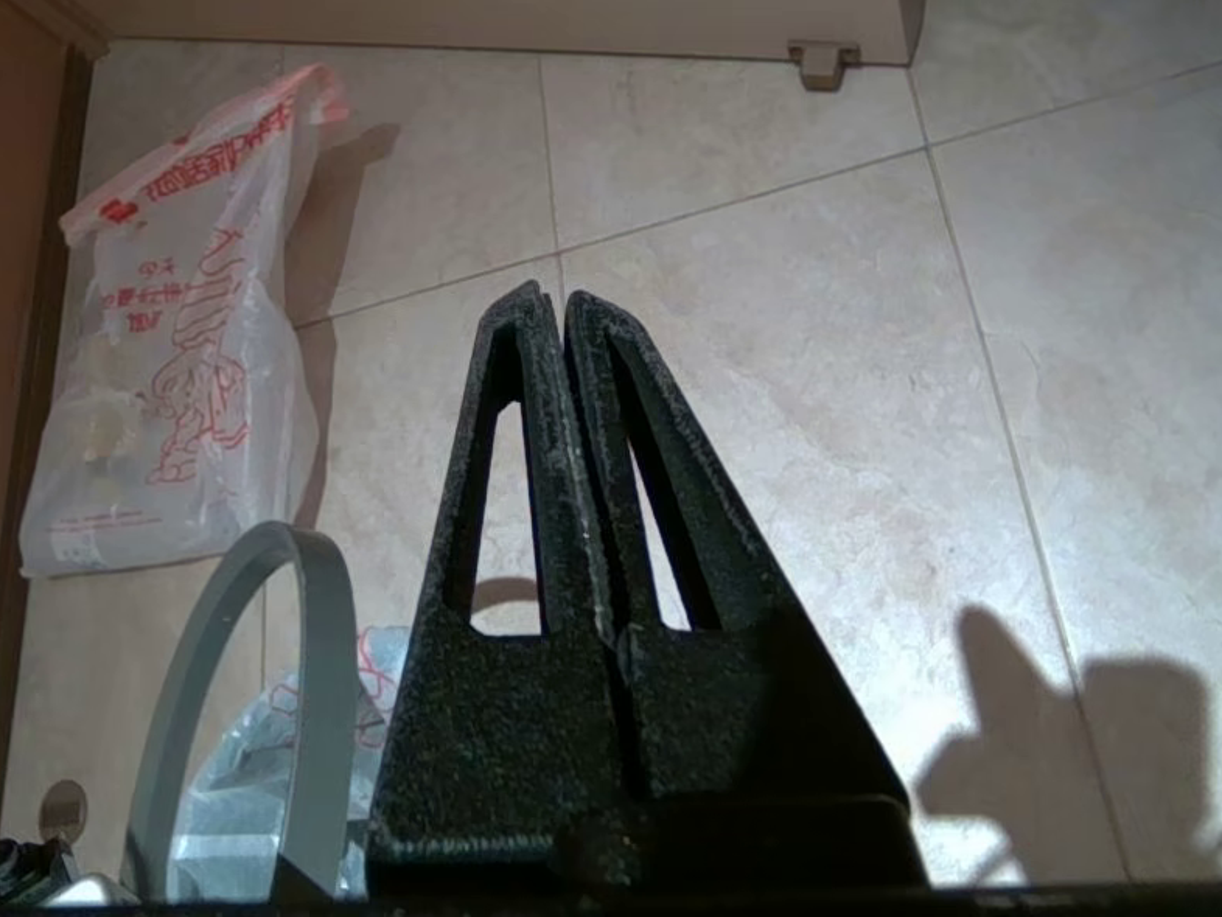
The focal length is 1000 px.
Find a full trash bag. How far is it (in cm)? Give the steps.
Pixel: (171, 418)
Edges: (158, 566), (218, 105)
Apparent span = sqrt((218 - 158)**2 + (566 - 105)**2) = 465 px
True span ~ 42.7 cm
Distance = focal length * true span / apparent span = 1000 * 42.7 / 465 = 91.8 cm
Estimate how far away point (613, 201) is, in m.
0.841
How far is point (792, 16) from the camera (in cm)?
74.6
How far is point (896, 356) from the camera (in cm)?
69.7
